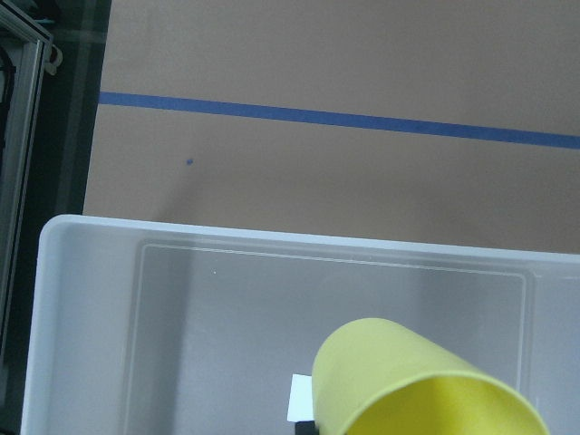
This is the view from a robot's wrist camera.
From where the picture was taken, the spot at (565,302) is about thirty-one centimetres away.
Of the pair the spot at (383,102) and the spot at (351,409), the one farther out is the spot at (383,102).
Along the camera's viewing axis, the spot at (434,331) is thirty-one centimetres out.
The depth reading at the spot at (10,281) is one hundred nine centimetres.
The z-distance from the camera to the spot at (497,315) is thirty-one centimetres.
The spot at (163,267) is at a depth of thirty-two centimetres.
